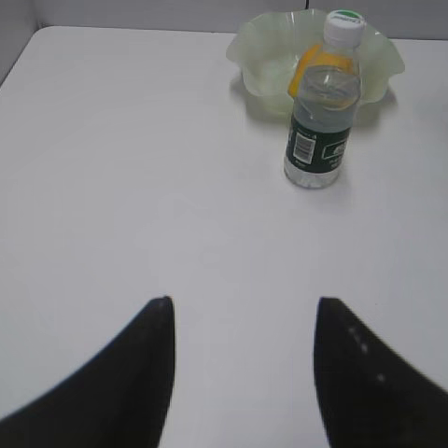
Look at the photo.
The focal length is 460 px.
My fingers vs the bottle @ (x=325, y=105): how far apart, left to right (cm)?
right 7.6 cm

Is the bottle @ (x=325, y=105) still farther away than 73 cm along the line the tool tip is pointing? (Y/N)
N

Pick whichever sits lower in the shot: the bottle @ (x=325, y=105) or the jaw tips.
the jaw tips

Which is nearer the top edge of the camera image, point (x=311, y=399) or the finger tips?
the finger tips

